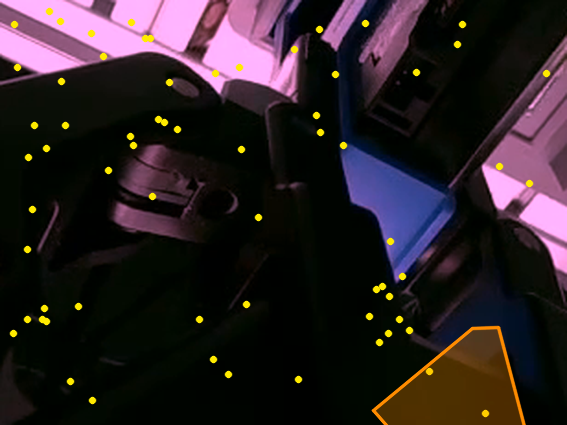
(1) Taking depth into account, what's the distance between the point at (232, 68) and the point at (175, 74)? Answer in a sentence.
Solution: The direct distance between the point at (232, 68) and the point at (175, 74) works out to 0.189 meters.
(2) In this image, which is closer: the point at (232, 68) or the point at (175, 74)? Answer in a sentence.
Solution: Measured from the camera, the closer of the point at (232, 68) and the point at (175, 74) is the point at (175, 74).
